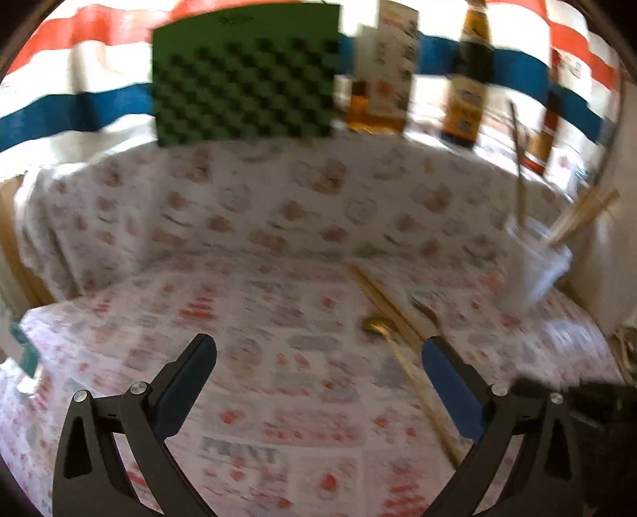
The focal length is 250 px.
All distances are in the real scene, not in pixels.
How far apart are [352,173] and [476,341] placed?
0.217m

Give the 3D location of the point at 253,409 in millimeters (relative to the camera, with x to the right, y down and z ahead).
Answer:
(-46, 105, 153)

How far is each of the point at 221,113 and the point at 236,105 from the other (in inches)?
0.61

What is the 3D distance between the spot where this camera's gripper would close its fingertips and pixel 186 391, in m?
0.076

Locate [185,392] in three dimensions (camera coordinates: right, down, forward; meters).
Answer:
(-0.049, 0.047, 0.072)

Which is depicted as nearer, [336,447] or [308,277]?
[336,447]

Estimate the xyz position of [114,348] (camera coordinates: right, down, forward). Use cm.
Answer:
(-20.1, 8.2, 17.0)

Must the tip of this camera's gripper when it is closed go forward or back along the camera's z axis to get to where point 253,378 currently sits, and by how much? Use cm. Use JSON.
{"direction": "forward", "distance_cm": 4.3}

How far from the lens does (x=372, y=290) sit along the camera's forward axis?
259mm

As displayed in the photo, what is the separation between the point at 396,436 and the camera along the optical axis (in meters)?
0.139

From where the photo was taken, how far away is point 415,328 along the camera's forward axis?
0.720ft

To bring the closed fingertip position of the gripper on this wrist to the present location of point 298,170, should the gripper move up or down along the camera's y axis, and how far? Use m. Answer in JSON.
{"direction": "up", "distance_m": 0.128}

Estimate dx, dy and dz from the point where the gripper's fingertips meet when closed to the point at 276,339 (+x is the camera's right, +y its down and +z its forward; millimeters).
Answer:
(-35, 29, 74)

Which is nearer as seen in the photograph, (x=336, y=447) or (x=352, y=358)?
(x=336, y=447)

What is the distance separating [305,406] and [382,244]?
0.679 feet

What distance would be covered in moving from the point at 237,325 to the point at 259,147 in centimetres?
16.9

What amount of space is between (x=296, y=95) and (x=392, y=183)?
0.135 m

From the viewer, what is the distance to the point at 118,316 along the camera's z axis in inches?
8.47

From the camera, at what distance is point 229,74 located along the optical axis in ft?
0.483

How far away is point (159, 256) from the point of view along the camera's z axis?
0.920ft

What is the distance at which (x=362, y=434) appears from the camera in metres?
0.142

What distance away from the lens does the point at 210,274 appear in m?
0.263

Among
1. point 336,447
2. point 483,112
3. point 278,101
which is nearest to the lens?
point 336,447

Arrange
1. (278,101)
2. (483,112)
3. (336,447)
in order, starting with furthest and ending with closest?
(483,112), (278,101), (336,447)

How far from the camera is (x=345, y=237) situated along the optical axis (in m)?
0.283

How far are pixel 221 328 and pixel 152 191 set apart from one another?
0.175m

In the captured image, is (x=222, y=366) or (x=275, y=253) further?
(x=275, y=253)
